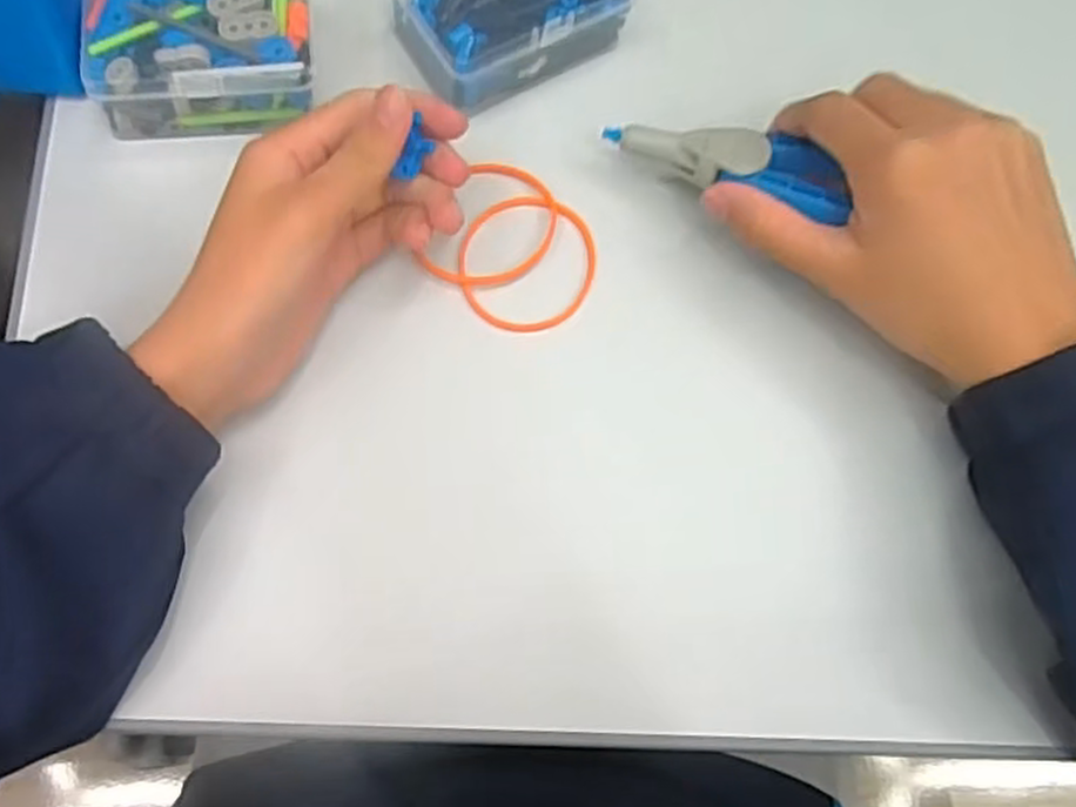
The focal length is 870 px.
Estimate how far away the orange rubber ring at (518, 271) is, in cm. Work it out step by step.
Endpoints: (452, 272), (596, 271)
Real size ≈ 6.1 cm
Size in the image = √((596 − 452)² + (272 − 271)²) = 144 px
Depth = focal length × real size ÷ size in the image = 870 × 6.1 ÷ 144 = 36.9 cm
